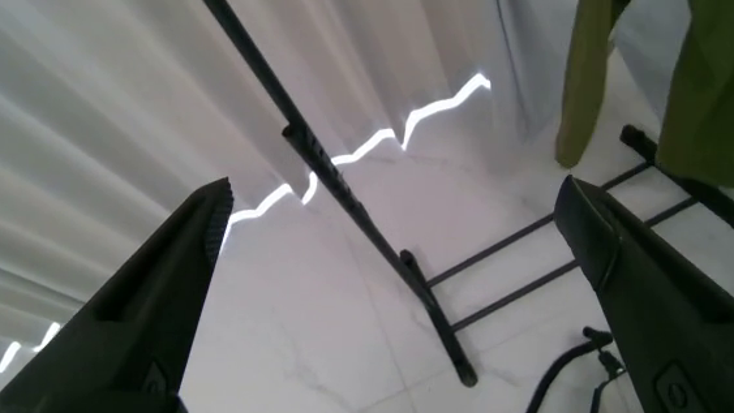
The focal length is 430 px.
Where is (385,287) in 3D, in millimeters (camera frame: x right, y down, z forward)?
(53, 233, 1227)

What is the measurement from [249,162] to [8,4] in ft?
2.317

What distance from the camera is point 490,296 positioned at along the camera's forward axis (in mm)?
1099

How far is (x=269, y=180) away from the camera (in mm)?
1497

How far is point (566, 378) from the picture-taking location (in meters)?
0.943

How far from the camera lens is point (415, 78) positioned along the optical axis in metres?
1.400

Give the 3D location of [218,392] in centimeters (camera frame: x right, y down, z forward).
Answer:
(-43.2, 54.4, 123.0)

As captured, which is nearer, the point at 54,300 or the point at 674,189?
the point at 674,189

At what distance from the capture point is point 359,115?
144.8cm

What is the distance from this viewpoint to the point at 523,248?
3.721 feet

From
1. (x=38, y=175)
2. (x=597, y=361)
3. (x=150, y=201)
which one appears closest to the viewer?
(x=597, y=361)

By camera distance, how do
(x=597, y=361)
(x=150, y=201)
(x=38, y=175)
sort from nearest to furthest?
(x=597, y=361)
(x=38, y=175)
(x=150, y=201)

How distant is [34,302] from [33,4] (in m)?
1.028

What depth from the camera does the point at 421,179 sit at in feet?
4.550

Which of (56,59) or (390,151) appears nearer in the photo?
(56,59)

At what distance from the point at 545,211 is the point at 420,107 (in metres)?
0.571

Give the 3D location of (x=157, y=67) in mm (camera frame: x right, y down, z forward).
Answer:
(-546, -363, 1088)

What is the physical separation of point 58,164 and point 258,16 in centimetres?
69.5

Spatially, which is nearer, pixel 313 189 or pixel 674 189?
pixel 674 189

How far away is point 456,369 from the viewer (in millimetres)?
1011

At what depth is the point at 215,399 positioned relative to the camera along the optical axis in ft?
4.007

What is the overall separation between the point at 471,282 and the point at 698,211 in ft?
1.856

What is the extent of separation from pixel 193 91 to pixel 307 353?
79.8 centimetres
